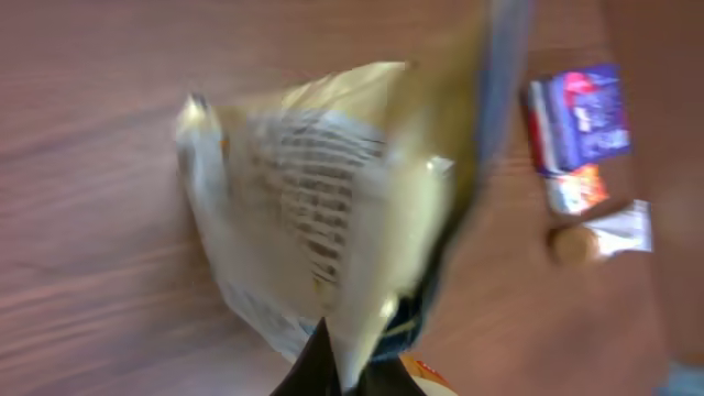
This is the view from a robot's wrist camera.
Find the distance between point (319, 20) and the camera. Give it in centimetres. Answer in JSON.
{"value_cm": 35.4}
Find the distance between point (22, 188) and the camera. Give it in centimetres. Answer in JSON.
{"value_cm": 25.4}
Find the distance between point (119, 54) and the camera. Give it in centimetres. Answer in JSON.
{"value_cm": 28.3}
